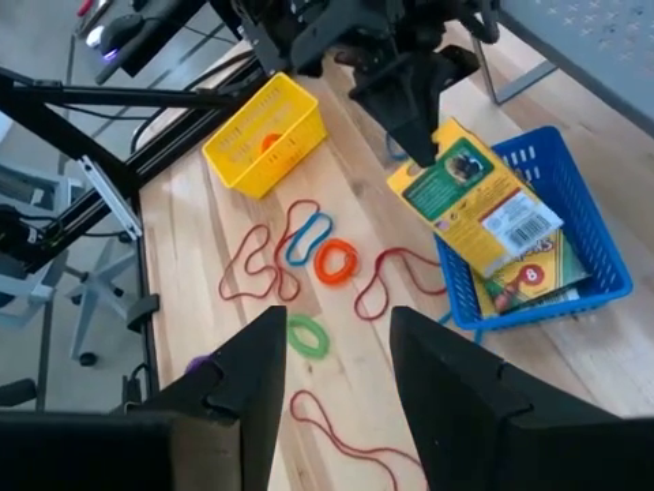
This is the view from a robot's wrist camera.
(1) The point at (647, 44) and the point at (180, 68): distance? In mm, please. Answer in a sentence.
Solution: The distance separating the point at (647, 44) and the point at (180, 68) is roughly 2553 mm.
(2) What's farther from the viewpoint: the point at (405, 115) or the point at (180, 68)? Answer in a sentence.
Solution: Depth comparison of the point at (405, 115) and the point at (180, 68): the farther is the point at (180, 68).
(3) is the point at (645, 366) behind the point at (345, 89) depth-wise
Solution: No.
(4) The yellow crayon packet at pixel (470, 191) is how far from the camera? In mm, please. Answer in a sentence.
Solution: From where the picture was taken, the yellow crayon packet at pixel (470, 191) is about 333 mm away.
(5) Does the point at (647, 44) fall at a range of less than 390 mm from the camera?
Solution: Yes.
